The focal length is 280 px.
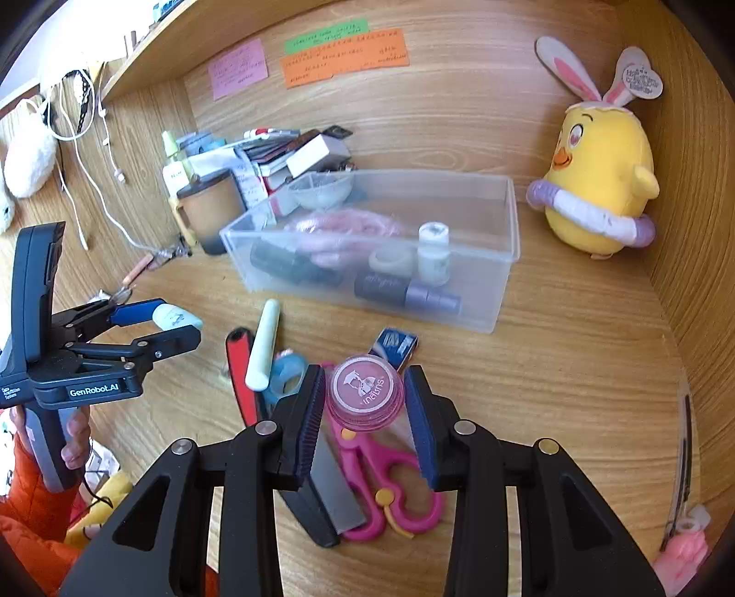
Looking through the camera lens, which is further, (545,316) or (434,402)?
(545,316)

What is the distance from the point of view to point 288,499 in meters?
0.12

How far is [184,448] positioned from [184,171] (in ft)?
1.48

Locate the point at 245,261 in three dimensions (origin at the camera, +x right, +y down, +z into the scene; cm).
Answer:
(-11.9, -4.4, 27.1)

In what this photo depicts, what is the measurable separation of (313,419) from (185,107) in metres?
0.68

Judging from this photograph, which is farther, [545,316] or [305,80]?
[305,80]

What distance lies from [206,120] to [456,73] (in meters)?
0.50

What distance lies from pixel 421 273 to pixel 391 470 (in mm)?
128

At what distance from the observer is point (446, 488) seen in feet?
0.20

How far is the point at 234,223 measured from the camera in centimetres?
25.9

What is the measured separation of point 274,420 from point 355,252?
145 millimetres

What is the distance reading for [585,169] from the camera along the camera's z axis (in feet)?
0.60

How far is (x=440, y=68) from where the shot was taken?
0.900 ft

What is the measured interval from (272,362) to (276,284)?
11.0cm

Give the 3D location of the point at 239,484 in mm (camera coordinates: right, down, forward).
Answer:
(-29, 42, 52)

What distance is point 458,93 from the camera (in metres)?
0.29

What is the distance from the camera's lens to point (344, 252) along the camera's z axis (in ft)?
0.68

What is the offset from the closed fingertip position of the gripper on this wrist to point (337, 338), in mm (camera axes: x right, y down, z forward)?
(-21, -10, 100)

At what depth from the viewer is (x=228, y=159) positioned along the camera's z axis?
345mm

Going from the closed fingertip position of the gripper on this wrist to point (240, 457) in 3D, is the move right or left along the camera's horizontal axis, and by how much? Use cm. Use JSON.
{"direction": "left", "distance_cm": 3.3}

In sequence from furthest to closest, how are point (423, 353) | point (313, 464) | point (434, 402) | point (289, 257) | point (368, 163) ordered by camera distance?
point (368, 163)
point (289, 257)
point (423, 353)
point (313, 464)
point (434, 402)

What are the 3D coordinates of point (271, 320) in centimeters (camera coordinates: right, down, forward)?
(-7.5, 1.3, 22.7)

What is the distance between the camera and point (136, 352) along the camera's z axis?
0.432ft

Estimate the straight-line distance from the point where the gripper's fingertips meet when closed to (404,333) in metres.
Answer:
0.09

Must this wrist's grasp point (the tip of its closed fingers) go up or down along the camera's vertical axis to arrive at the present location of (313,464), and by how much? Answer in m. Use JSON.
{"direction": "down", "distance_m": 0.053}

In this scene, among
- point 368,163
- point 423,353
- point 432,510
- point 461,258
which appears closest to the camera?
point 432,510

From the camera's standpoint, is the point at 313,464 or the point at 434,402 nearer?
the point at 434,402
